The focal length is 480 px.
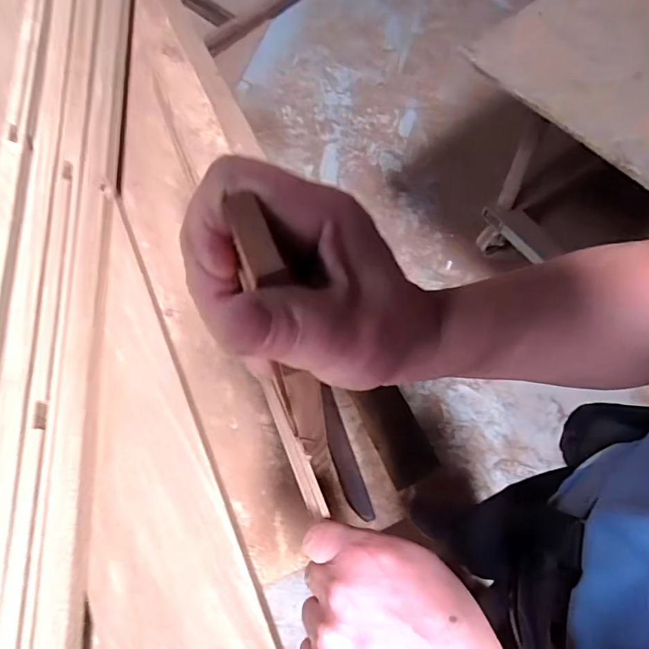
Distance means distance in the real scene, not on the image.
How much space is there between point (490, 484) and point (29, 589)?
3.622 ft

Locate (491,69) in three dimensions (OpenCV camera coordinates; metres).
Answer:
(0.320, -0.464, 0.938)

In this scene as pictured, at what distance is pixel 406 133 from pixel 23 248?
146.5 cm

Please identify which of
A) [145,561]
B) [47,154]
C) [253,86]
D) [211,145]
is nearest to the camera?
[145,561]

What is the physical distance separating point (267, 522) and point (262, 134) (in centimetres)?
152.5

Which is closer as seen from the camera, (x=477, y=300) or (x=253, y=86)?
(x=477, y=300)

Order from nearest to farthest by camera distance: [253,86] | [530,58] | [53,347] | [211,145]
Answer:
[53,347]
[211,145]
[530,58]
[253,86]

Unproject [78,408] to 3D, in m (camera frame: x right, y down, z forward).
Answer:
(-0.271, 0.101, 0.548)

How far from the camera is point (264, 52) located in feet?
6.596

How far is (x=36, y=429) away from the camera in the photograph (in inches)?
21.16

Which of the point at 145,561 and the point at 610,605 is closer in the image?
the point at 610,605

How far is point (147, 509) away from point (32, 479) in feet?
0.389

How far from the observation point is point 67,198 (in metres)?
0.691

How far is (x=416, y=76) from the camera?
1.893 metres

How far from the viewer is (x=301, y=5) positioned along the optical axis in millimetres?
2103

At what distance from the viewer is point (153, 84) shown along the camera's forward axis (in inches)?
34.71

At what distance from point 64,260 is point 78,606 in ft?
1.350

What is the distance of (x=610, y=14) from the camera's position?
0.989m

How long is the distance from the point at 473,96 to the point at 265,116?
762 mm

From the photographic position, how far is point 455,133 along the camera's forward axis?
1792 millimetres

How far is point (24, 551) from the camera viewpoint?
0.471 meters

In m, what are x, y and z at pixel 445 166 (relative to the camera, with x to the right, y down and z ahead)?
(0.424, -0.516, 1.673)

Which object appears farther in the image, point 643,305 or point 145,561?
point 145,561
